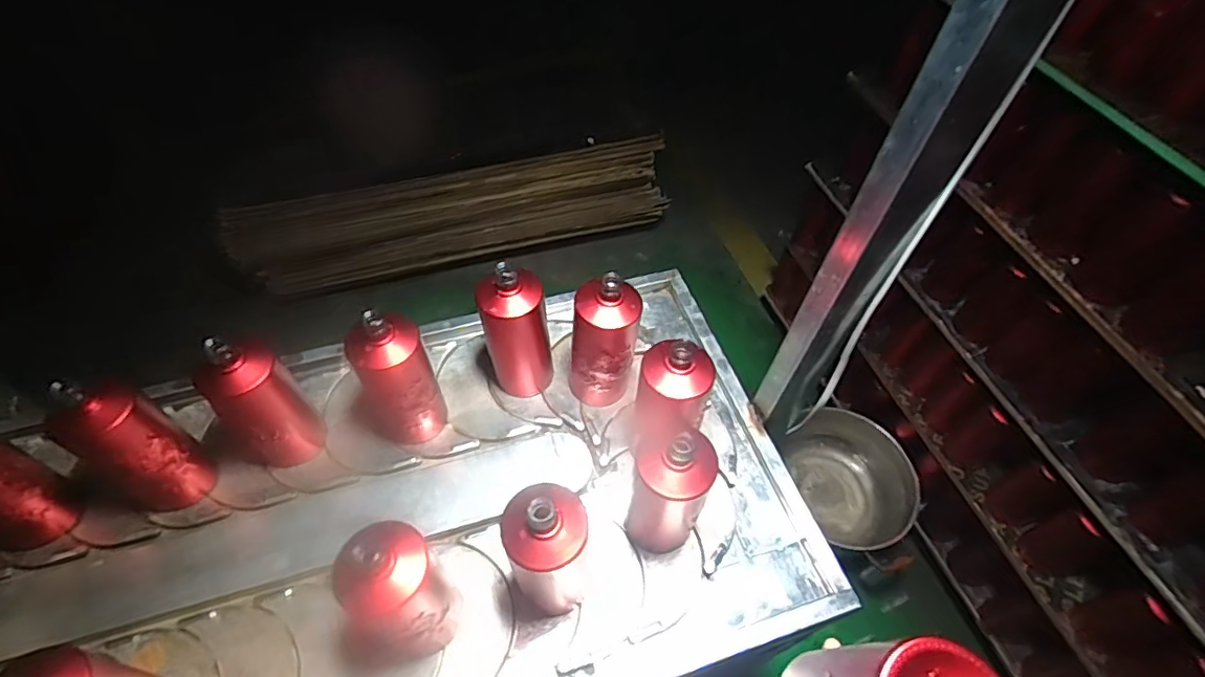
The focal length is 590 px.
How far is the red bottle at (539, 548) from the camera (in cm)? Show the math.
Opposite edges: (546, 482), (546, 615)
Actual span ≈ 13.6 cm
Span in the image = 615 - 482 = 133 px
Distance = focal length × actual span / span in the image = 590 × 13.6 / 133 = 60.3 cm
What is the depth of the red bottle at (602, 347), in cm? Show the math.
Opposite edges: (609, 271), (601, 407)
Actual span ≈ 17.5 cm
Span in the image = √((609 - 601)² + (407 - 271)²) = 136 px
Distance = focal length × actual span / span in the image = 590 × 17.5 / 136 = 75.9 cm
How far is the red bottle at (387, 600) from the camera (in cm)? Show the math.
Opposite edges: (395, 520), (395, 663)
Actual span ≈ 13.9 cm
Span in the image = 663 - 520 = 143 px
Distance = focal length × actual span / span in the image = 590 × 13.9 / 143 = 57.3 cm
